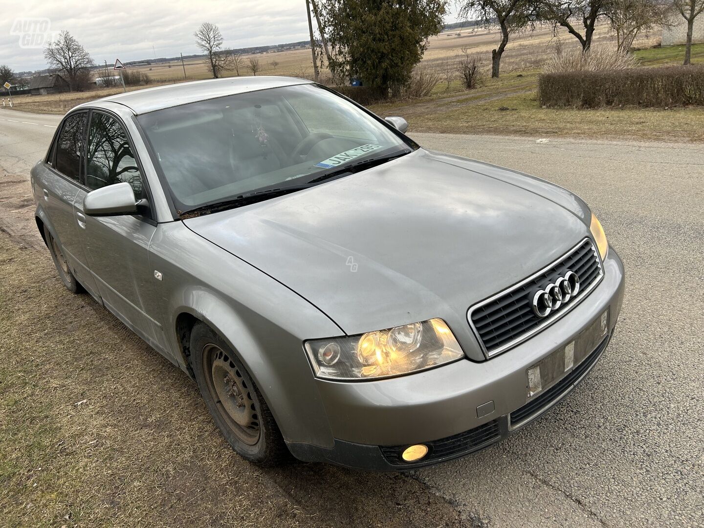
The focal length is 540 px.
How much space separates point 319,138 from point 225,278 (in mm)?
1511

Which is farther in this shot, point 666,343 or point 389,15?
point 389,15

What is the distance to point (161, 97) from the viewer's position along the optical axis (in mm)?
3375

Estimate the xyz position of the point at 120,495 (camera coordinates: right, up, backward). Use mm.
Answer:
(-1079, -1077, -2510)

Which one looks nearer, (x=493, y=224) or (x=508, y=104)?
(x=493, y=224)

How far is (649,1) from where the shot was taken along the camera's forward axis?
25.0 meters

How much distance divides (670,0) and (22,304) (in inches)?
1173

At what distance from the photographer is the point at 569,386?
2277mm

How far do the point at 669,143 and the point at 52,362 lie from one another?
358 inches

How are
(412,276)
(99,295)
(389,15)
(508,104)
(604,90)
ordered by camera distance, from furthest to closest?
(389,15) > (508,104) > (604,90) > (99,295) > (412,276)

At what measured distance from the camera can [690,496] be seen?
81.5 inches

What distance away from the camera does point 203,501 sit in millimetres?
2402

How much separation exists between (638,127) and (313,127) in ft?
29.4

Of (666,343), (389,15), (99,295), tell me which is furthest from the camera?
(389,15)

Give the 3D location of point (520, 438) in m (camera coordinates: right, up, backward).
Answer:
(0.78, -0.81, -2.51)

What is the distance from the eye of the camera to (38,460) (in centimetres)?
283

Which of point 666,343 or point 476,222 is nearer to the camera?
point 476,222

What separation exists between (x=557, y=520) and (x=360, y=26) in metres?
22.7

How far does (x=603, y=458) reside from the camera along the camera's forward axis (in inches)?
90.9

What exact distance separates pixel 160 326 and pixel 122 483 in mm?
786

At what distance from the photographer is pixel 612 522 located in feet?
6.59

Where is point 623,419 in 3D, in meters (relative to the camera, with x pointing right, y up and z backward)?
(1.27, -0.73, -2.52)

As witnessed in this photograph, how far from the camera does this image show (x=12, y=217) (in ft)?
27.9
